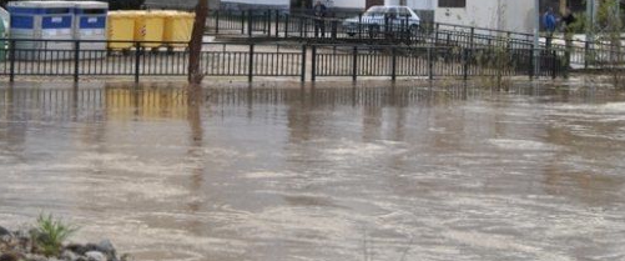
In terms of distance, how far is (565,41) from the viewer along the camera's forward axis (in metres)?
41.9

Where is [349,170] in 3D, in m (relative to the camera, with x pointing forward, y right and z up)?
(16.62, 0.45, -0.48)

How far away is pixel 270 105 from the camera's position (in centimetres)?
2623

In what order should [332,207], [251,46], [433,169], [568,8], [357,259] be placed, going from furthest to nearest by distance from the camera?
1. [568,8]
2. [251,46]
3. [433,169]
4. [332,207]
5. [357,259]

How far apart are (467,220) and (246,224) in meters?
2.14

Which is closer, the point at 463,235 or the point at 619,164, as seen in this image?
the point at 463,235

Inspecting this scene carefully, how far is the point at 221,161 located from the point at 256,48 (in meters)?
24.9

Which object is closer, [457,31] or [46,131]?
[46,131]

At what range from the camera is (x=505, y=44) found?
39071mm

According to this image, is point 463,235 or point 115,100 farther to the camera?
point 115,100

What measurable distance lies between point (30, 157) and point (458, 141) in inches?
267

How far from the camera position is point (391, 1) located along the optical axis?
69750 mm

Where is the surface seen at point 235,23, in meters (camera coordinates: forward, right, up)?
(51.02, -2.87, 3.98)

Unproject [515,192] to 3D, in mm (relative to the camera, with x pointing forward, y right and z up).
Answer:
(15066, 2204, -676)

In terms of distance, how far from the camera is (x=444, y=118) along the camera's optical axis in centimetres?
2479

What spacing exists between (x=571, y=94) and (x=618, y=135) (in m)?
11.3

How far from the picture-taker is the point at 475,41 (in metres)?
47.6

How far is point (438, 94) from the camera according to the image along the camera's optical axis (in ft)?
103

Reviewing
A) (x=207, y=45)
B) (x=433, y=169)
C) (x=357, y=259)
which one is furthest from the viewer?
(x=207, y=45)

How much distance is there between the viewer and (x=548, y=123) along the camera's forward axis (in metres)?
24.5

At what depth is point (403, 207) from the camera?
13746mm

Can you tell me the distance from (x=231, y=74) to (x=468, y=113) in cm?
908

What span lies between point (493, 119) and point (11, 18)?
16.5 metres
